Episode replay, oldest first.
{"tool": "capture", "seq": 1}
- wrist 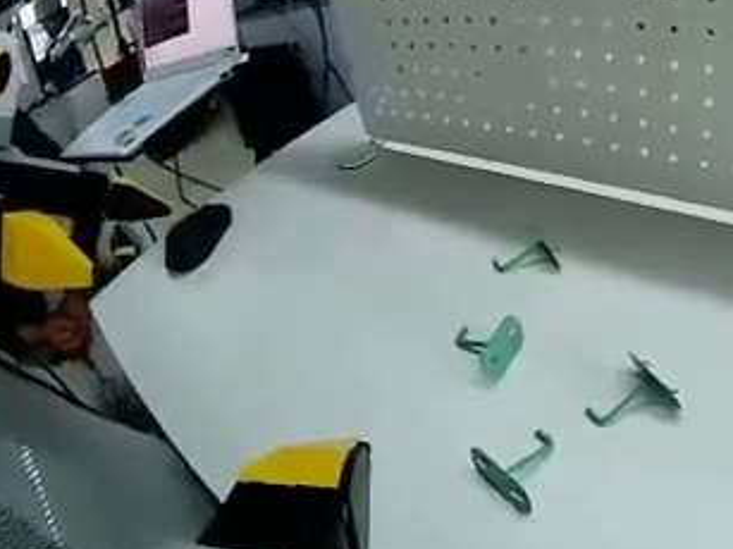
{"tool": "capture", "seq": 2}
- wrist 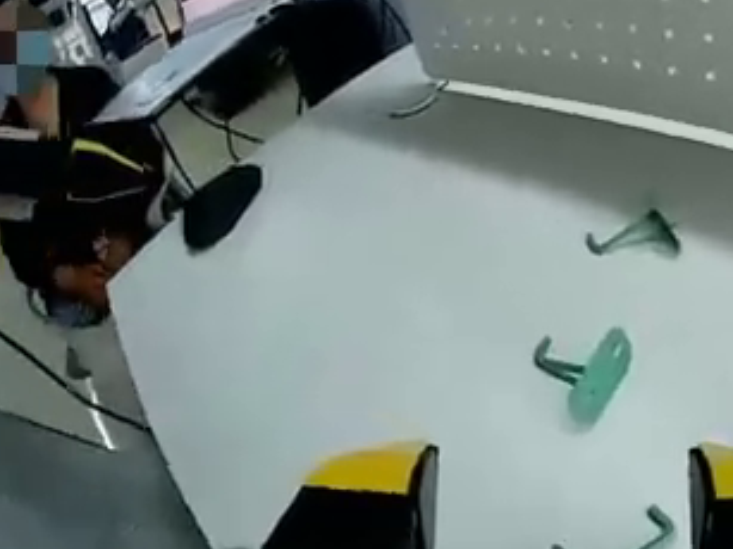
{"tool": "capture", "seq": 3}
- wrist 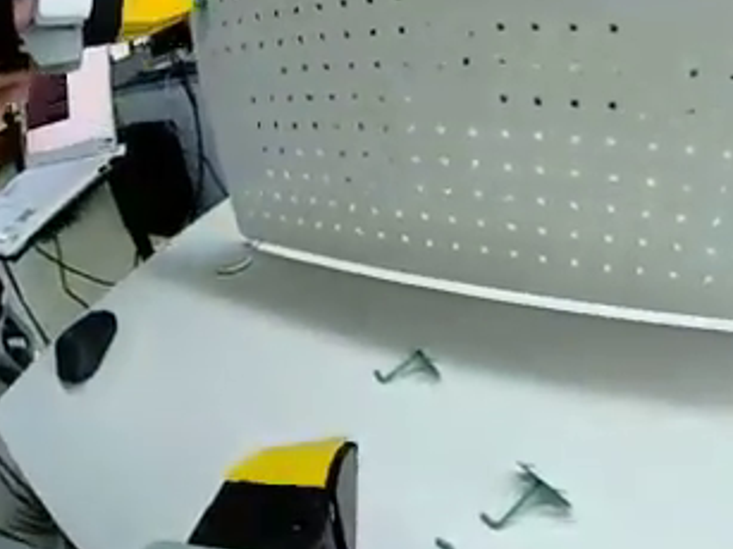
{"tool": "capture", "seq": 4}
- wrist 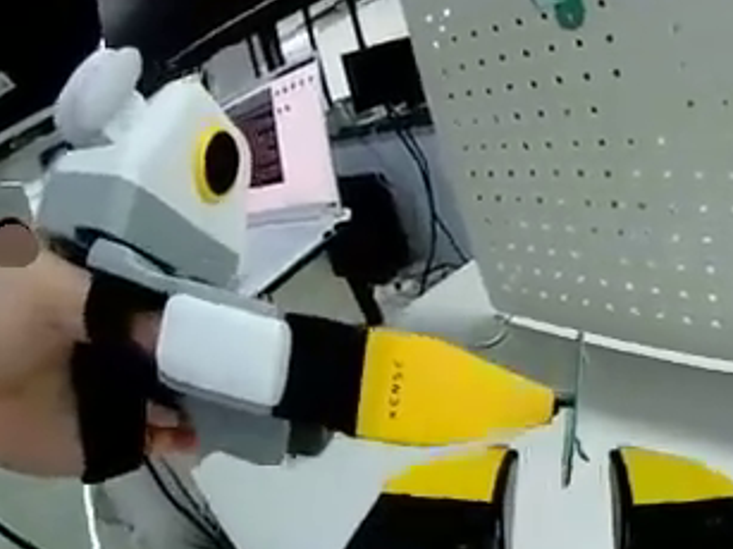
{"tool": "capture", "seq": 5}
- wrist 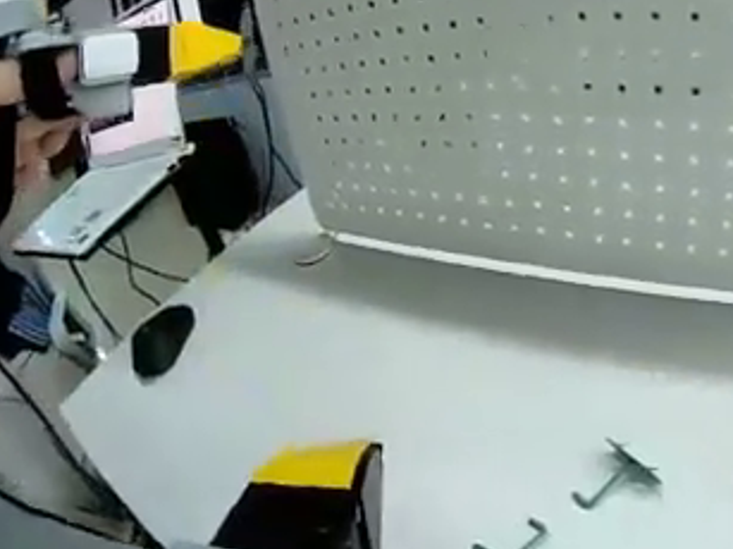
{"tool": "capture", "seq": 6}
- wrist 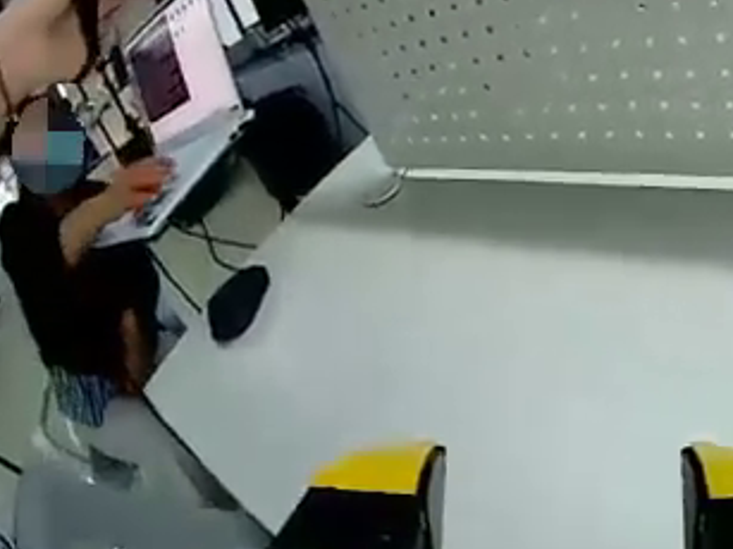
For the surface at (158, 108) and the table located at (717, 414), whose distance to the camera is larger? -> The surface at (158, 108)
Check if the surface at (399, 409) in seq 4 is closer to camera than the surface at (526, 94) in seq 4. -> Yes
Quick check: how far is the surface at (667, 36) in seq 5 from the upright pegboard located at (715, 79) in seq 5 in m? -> 0.042 m
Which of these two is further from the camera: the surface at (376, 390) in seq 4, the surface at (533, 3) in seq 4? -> The surface at (533, 3) in seq 4
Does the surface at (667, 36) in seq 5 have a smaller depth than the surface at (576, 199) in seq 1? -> Yes
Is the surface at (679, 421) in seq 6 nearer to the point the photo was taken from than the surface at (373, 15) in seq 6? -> Yes
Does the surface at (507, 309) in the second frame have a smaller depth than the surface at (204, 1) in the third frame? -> Yes
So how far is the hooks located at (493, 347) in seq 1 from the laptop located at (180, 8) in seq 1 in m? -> 0.798 m
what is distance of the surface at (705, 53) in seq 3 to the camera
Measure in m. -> 0.224 m
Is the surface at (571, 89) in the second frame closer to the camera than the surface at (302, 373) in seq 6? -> Yes
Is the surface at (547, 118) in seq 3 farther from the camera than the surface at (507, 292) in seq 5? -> No
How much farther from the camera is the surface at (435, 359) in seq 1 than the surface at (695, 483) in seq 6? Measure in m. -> 0.253 m
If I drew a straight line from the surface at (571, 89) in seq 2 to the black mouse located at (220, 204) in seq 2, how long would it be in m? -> 0.321 m
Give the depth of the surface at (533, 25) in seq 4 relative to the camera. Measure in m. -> 0.332 m
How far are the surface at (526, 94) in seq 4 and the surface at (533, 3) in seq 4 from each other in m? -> 0.077 m
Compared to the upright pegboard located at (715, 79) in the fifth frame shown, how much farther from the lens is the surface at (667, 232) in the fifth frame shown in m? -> 0.089 m
